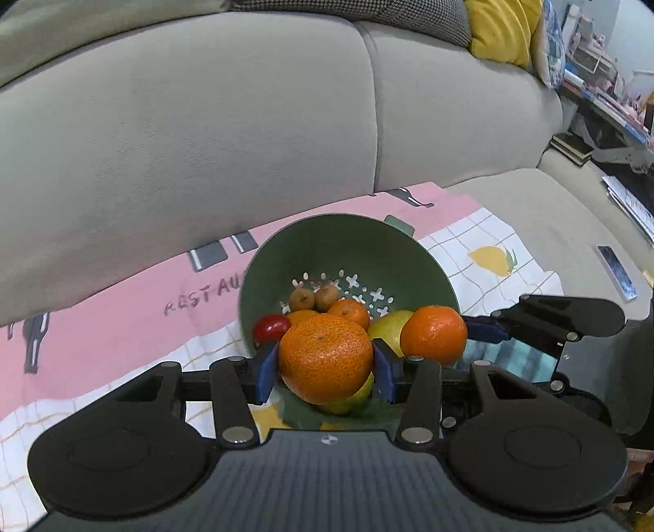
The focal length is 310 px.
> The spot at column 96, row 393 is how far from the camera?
around 201 mm
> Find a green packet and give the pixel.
not in frame
